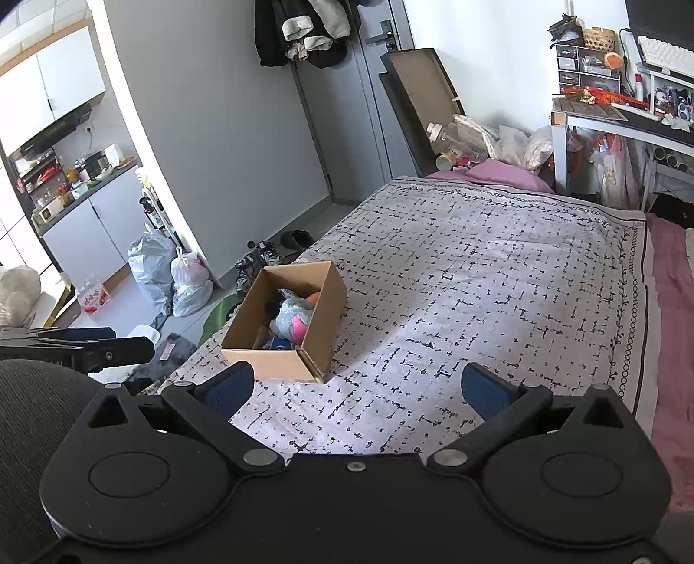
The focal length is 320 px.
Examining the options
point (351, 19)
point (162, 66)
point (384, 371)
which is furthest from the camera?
point (351, 19)

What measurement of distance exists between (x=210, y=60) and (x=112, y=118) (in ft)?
4.897

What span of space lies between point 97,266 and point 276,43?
2078 mm

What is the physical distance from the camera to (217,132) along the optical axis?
53.78 inches

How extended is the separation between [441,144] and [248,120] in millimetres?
1033

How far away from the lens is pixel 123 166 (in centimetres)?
193.6

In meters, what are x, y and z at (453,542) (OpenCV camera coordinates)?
(0.014, 0.038, 0.035)

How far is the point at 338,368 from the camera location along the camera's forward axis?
0.520 metres

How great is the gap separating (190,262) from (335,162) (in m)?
1.029

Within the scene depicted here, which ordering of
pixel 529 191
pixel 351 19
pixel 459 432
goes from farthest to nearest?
pixel 351 19 > pixel 529 191 > pixel 459 432

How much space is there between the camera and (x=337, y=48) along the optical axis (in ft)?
4.080

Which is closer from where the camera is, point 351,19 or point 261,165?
point 351,19

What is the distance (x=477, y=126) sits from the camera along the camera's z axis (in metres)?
0.903

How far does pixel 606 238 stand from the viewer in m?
0.545

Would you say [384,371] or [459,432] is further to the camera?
[384,371]

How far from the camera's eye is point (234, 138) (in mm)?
1448

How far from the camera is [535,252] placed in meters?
0.576

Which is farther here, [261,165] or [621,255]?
[261,165]

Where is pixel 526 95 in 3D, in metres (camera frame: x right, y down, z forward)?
(0.661, -0.737, 0.966)

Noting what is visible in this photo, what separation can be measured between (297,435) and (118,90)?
162.6 centimetres

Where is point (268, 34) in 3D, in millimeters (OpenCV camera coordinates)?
(-422, -1224, 1179)

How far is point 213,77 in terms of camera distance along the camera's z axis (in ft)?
4.024

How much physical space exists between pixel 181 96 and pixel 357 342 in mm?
1399
